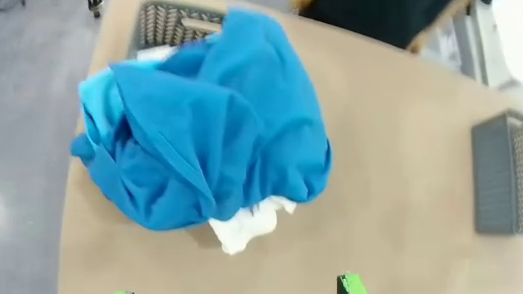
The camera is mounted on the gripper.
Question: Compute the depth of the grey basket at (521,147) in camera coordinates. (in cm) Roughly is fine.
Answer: 82 cm

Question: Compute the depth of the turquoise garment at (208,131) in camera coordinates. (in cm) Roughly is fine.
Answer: 32 cm

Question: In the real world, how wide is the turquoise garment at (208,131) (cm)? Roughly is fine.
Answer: 20 cm

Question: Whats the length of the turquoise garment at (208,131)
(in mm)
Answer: 288 mm

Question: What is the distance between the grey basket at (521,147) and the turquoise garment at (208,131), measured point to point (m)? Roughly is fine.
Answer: 0.96 m

